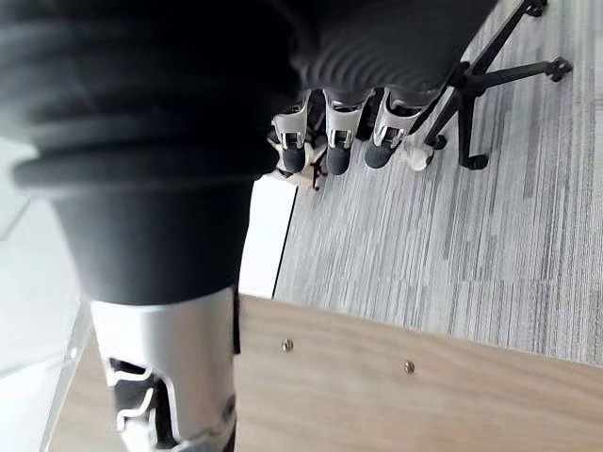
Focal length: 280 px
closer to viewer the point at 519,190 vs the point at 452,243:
point at 519,190
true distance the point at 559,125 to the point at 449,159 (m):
0.388
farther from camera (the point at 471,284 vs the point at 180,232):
point at 471,284
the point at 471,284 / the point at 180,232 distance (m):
1.052
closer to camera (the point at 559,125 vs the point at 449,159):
point at 559,125
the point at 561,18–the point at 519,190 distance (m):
0.534
